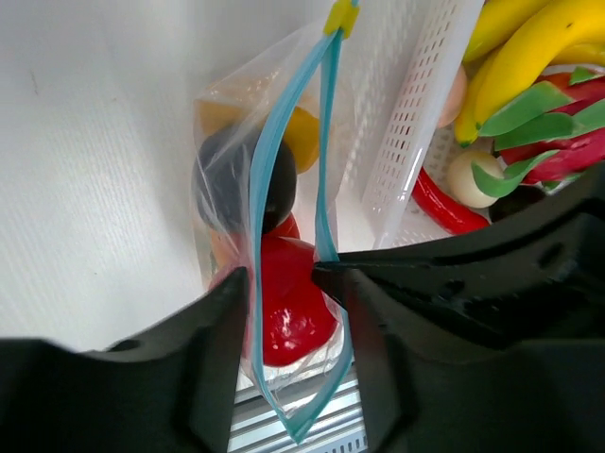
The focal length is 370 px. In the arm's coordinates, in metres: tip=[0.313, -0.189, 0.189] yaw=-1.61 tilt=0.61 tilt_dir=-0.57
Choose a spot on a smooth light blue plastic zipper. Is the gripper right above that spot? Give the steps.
Smooth light blue plastic zipper: at (274, 136)
Going straight down, the gripper lands at: (231, 185)
Offset right in the picture ≈ -0.001 m
Offset up in the picture ≈ 0.053 m
Picture right, in the arm's axes = (cos(yaw), sin(yaw)) = (cos(-1.61), sin(-1.61)) = (-0.039, -0.999)
Picture up, in the arm's axes = (-sin(yaw), cos(yaw)) = (0.999, -0.039)
Move = offset right * picture right + offset up * picture up = -0.001 * (-0.039, -0.999) + 0.053 * (0.999, -0.039) = (0.053, -0.001) m
Goal = tip + move = (0.313, -0.189) + (0.053, -0.001) = (0.366, -0.190) m
Distance to move = sqrt(0.053^2 + (-0.001)^2) = 0.053 m
Lined up (within 0.02 m)? 0.053 >= 0.02, so no
